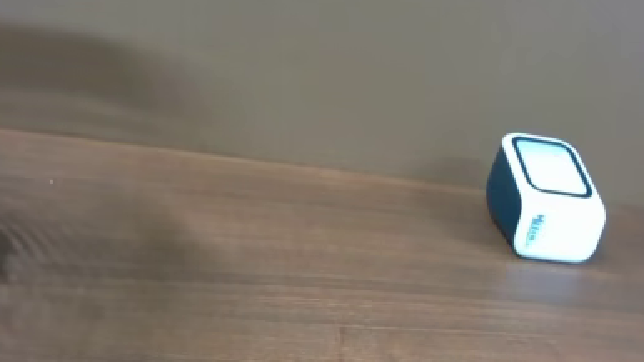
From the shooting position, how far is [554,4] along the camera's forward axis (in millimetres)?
585

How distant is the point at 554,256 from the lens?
52.7 centimetres

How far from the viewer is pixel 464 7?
0.579m

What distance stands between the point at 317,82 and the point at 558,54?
267mm

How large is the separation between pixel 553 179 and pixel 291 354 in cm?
33.1

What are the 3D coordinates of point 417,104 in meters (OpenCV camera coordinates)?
(0.108, -0.086, 0.621)

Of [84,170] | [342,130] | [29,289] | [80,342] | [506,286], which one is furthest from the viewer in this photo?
[342,130]

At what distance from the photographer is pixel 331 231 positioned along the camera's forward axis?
0.509 meters

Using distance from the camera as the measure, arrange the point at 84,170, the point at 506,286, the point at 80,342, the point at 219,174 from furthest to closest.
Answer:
the point at 219,174, the point at 84,170, the point at 506,286, the point at 80,342

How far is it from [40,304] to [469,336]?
12.04 inches

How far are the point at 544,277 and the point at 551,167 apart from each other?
0.384 ft

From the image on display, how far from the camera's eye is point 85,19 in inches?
21.87

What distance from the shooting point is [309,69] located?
0.594 m

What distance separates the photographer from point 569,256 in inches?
20.79

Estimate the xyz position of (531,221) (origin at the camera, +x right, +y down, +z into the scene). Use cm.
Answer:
(19.8, 3.8, 51.2)

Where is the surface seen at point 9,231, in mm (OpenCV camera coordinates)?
(-246, 39, 420)

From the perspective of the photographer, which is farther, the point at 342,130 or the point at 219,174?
the point at 342,130

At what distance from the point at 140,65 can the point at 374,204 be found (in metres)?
0.286

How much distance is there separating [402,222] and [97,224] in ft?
0.943

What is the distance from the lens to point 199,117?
608 millimetres

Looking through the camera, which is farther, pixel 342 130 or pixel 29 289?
pixel 342 130

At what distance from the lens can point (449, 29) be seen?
58.7cm
